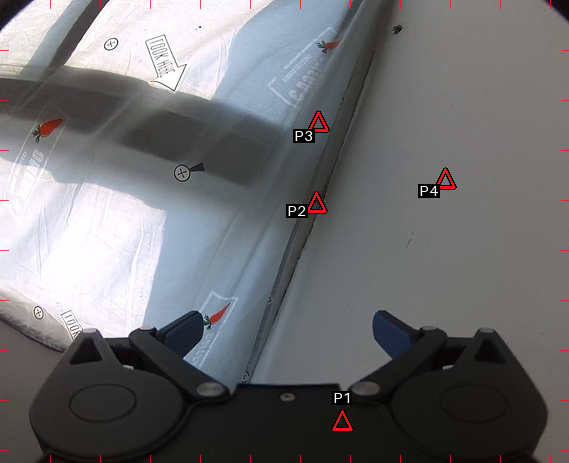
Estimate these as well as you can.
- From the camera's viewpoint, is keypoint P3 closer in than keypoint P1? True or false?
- false
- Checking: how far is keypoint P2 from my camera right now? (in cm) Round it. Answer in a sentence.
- The estimated depth of keypoint P2 from the camera is 48cm.
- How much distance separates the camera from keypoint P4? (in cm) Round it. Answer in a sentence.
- Along the camera's viewing axis, keypoint P4 is 23cm out.
